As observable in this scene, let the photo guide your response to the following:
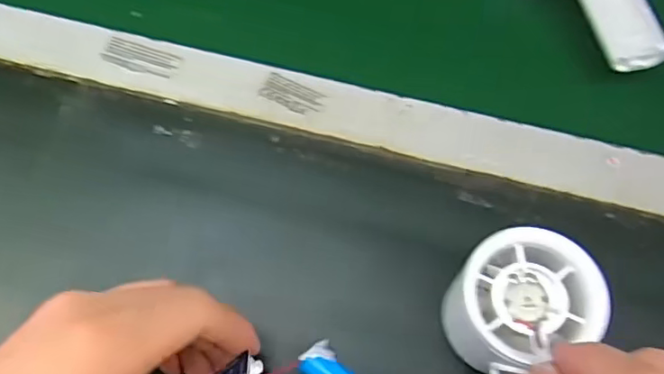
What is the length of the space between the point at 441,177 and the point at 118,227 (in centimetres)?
17.7

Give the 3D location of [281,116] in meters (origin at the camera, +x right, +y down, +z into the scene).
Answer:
(-0.029, -0.040, 0.333)

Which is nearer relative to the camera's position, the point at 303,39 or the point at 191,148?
the point at 191,148

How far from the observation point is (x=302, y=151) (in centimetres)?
32.7

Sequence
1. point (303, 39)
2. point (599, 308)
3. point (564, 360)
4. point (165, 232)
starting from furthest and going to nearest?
point (303, 39), point (165, 232), point (599, 308), point (564, 360)

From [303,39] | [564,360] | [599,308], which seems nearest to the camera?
[564,360]

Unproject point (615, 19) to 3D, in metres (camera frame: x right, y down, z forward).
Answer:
(0.169, -0.100, 0.350)

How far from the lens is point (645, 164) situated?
32.4cm

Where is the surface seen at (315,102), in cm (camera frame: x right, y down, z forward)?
(-0.9, -4.9, 33.6)

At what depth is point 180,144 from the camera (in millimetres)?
324

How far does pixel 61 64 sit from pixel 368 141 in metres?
0.189

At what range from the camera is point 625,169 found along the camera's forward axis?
0.324 m

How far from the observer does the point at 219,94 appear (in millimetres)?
340

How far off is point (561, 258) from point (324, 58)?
0.326 metres

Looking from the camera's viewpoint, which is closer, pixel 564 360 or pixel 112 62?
pixel 564 360

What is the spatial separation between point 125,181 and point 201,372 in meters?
0.116

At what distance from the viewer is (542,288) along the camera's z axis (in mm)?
249

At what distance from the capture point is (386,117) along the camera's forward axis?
333mm

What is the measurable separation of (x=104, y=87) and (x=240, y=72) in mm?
79

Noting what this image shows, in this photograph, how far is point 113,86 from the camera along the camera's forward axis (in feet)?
1.121

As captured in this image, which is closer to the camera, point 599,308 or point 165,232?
point 599,308

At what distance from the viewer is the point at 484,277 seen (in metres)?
0.245
